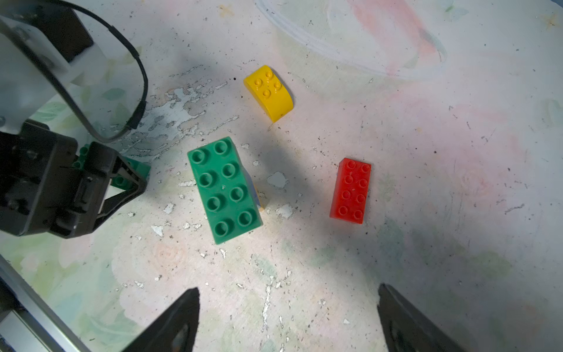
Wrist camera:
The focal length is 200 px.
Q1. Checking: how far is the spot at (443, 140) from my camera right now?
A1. 25.4 cm

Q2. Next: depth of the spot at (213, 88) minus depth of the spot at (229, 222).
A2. 12.2 cm

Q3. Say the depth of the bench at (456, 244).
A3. 23.1 cm

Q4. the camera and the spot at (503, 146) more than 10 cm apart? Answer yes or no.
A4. yes

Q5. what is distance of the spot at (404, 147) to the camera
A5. 24.9 cm

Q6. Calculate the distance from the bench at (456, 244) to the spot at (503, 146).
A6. 14.0 cm

